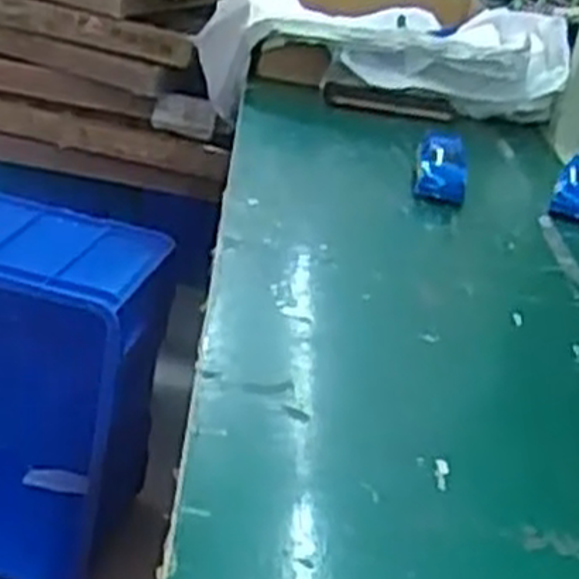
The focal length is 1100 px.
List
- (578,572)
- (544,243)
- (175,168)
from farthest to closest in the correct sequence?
1. (175,168)
2. (544,243)
3. (578,572)

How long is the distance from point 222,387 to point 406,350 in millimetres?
165

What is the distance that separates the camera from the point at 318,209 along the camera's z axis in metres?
1.069

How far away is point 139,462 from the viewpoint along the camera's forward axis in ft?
6.026

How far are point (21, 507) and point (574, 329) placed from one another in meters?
1.265

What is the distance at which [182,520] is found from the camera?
0.618 metres

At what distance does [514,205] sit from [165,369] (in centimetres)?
110.5

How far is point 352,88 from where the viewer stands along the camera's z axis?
4.793ft

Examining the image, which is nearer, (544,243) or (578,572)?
(578,572)

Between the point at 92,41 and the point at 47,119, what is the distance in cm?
15.4

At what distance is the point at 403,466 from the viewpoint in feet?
2.251

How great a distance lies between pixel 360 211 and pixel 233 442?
17.12 inches

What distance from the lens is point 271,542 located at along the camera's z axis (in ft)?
1.953

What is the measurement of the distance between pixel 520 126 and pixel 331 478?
89.0 cm

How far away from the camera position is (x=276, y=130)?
1.329 metres

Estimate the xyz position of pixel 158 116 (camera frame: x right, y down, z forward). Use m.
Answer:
(-0.219, -0.289, 1.837)

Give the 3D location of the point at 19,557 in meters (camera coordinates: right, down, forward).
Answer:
(-0.482, 0.478, 1.924)

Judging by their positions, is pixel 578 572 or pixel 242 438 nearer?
pixel 578 572

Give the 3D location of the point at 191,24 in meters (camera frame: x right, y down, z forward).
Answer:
(-0.166, -0.445, 1.858)

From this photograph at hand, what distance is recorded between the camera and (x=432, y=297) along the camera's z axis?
93.5 cm

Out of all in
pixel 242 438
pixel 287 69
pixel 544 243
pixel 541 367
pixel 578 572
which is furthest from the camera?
pixel 287 69

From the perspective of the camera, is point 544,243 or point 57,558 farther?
point 57,558

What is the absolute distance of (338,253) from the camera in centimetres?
97.1
